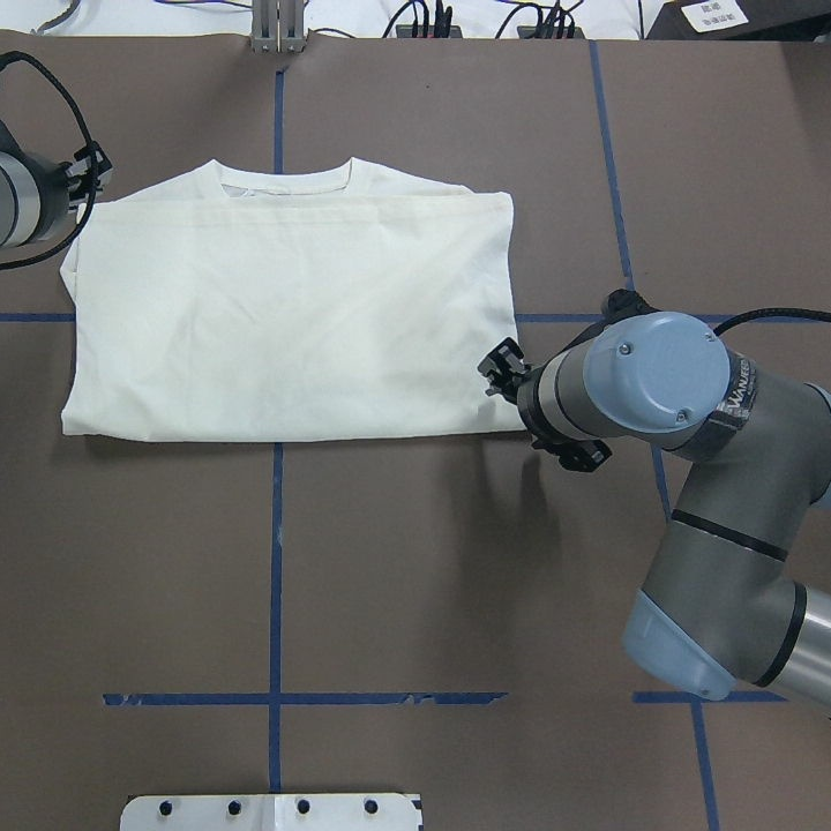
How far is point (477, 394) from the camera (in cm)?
86.1
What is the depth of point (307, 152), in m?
0.983
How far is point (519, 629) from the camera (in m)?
0.788
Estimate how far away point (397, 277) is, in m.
0.905
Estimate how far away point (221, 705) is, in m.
0.759
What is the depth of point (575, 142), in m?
0.989
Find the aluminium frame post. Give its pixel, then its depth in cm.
(277, 25), 99.3 cm
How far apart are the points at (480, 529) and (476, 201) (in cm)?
38.5
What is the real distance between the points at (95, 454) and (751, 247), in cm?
78.3
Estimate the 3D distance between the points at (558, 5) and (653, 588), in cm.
92.3
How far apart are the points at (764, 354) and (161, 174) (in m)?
0.721
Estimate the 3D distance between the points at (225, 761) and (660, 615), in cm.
40.9
